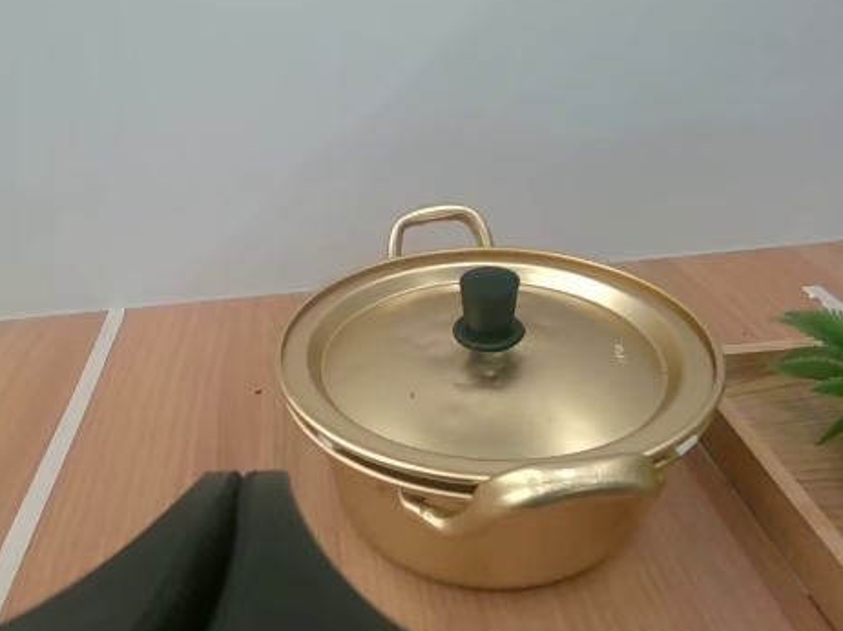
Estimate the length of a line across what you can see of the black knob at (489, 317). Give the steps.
Real size ≈ 3.3 cm
Edges: (489, 267), (489, 352)
Size in the image = 352 - 267 = 85 px
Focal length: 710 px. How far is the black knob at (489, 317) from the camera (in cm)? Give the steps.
Depth = focal length * real size / size in the image = 710 * 3.3 / 85 = 27.6 cm
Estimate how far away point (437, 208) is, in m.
0.363
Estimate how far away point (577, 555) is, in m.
0.257
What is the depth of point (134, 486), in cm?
34.5
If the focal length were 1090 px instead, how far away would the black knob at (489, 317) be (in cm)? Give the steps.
Depth = focal length * real size / size in the image = 1090 * 3.3 / 85 = 42.3 cm
